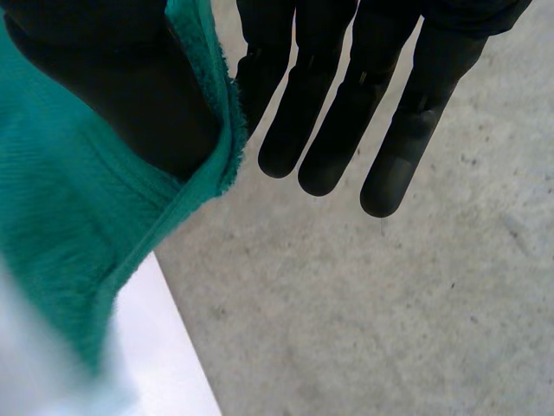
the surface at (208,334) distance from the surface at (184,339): 4.2 cm.
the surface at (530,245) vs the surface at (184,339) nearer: The surface at (530,245).
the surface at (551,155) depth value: 52.0 cm.
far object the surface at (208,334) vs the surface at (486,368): The surface at (208,334).
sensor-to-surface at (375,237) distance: 56.8 cm.
